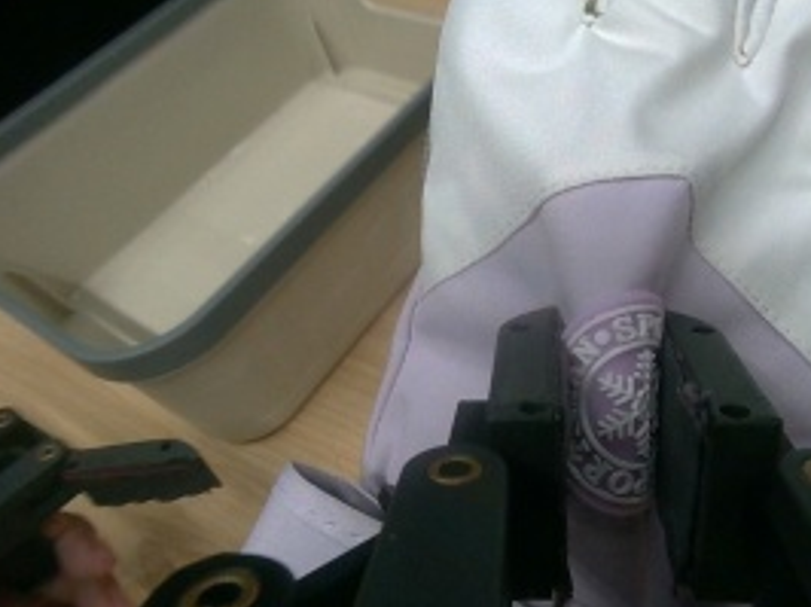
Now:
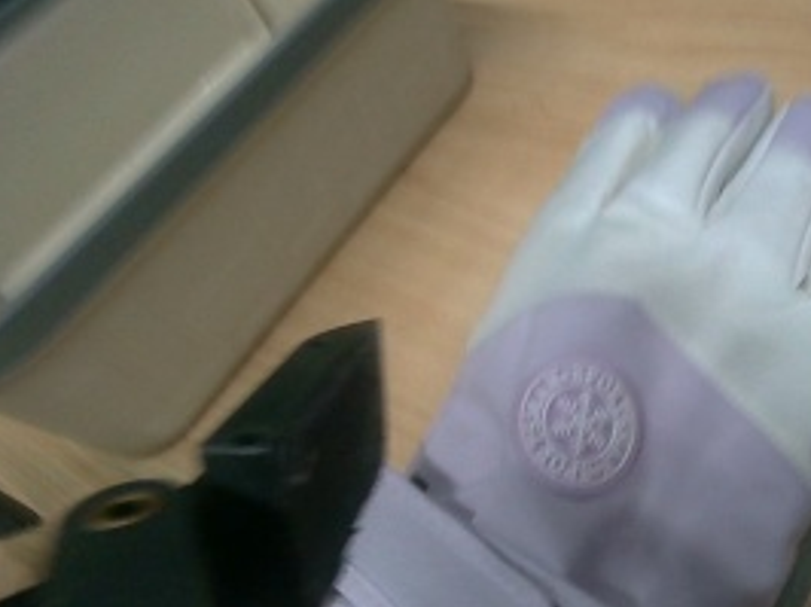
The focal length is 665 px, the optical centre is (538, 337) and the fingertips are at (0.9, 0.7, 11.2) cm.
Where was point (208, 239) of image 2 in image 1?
[334, 263]
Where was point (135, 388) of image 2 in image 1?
[262, 383]
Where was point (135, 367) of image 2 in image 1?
[267, 365]
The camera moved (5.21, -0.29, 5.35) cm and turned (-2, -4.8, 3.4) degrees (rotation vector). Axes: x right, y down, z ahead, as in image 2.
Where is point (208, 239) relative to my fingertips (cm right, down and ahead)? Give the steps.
Match in image 1: (334, 263)
Lens distortion: small
Without the rotation = (334, 263) rotated by (2, 4.8, -3.4) degrees = (388, 252)
Disparity in x = 388 - 208 = 180 px
Pixels from centre = 388 - 538 = -150 px
Depth = (focal length * move right - pixels from centre * move ahead) / disparity = (665 * 5.21 - (-150) * 5.35) / 180 = (3464.65 - (-802.5)) / 180 = 4267.15 / 180 = 23.7 cm
Right of the camera = (x - centre x) * depth / focal length = (208 - 538) * 23.7 / 665 = -11.8 cm
Down from the camera = (y - centre y) * depth / focal length = (239 - 337) * 23.7 / 665 = -3.5 cm
Offset = (right, down, depth) - fingertips = (-11.8, -3.5, 23.7) - (0.9, 0.7, 11.2) = (-12.7, -4.2, 12.5) cm
Between the fingers? no
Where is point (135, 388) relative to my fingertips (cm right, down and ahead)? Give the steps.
Match in image 1: (262, 383)
Lens distortion: small
Without the rotation = (262, 383) rotated by (2, 4.8, -3.4) degrees = (328, 373)
Disparity in x = 328 - 135 = 193 px
Pixels from centre = 328 - 538 = -210 px
Depth = (focal length * move right - pixels from centre * move ahead) / disparity = (665 * 5.21 - (-210) * 5.35) / 193 = (3464.65 - (-1123.5)) / 193 = 4588.15 / 193 = 23.8 cm
Right of the camera = (x - centre x) * depth / focal length = (135 - 538) * 23.8 / 665 = -14.4 cm
Down from the camera = (y - centre y) * depth / focal length = (388 - 337) * 23.8 / 665 = 1.8 cm
Offset = (right, down, depth) - fingertips = (-14.4, 1.8, 23.8) - (0.9, 0.7, 11.2) = (-15.3, 1.1, 12.6) cm
Between the fingers? no
